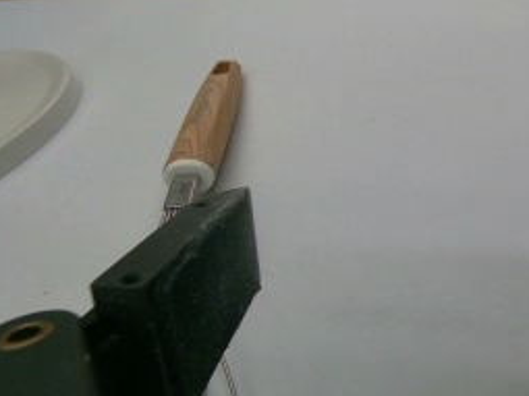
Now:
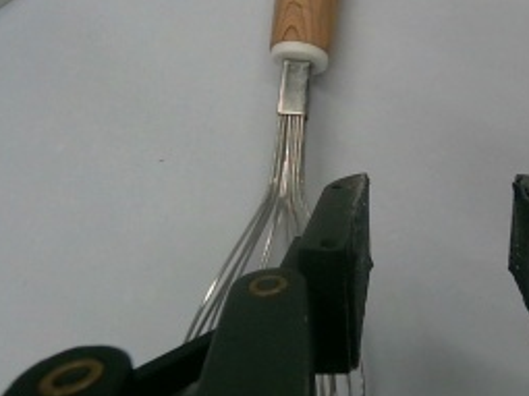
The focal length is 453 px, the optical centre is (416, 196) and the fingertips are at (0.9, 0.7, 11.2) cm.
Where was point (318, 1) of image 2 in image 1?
[206, 137]
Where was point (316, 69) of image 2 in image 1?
[203, 185]
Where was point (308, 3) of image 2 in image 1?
[196, 138]
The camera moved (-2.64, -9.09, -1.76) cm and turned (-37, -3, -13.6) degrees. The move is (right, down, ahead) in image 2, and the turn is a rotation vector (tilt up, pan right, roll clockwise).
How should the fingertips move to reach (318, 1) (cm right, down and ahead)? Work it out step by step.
In image 1: (206, 137)
Lens distortion: small
Corrected for the turn = (206, 137) rotated by (37, 3, 13.6) degrees = (223, -315)
Parallax in y = -315 - 1 = -316 px
Pixels from centre = -315 - 196 = -511 px
Depth = (focal length × move down - pixels from centre × move ahead) / parallax = (453 × (-9.09) - (-511) × (-1.76)) / (-316) = (-4117.77 - 899.36) / (-316) = -5017.13 / (-316) = 15.9 cm
Right of the camera = (x - centre x) × depth / focal length = (318 - 416) × 15.9 / 453 = -3.4 cm
Down from the camera = (y - centre y) × depth / focal length = (1 - 196) × 15.9 / 453 = -6.8 cm
Offset = (right, down, depth) - fingertips = (-3.4, -6.8, 15.9) - (0.9, 0.7, 11.2) = (-4.3, -7.5, 4.7) cm
Is that point where the fingertips would close? no
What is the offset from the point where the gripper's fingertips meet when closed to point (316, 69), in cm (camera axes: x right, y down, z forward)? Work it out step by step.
In image 1: (203, 185)
Lens distortion: small
Corrected for the turn = (203, 185) rotated by (37, 3, 13.6) degrees = (222, -226)
Parallax in y = -226 - 69 = -295 px
Pixels from centre = -226 - 196 = -422 px
Depth = (focal length × move down - pixels from centre × move ahead) / parallax = (453 × (-9.09) - (-422) × (-1.76)) / (-295) = (-4117.77 - 742.72) / (-295) = -4860.49 / (-295) = 16.5 cm
Right of the camera = (x - centre x) × depth / focal length = (316 - 416) × 16.5 / 453 = -3.6 cm
Down from the camera = (y - centre y) × depth / focal length = (69 - 196) × 16.5 / 453 = -4.6 cm
Offset = (right, down, depth) - fingertips = (-3.6, -4.6, 16.5) - (0.9, 0.7, 11.2) = (-4.5, -5.3, 5.3) cm
Is that point where the fingertips would close? no
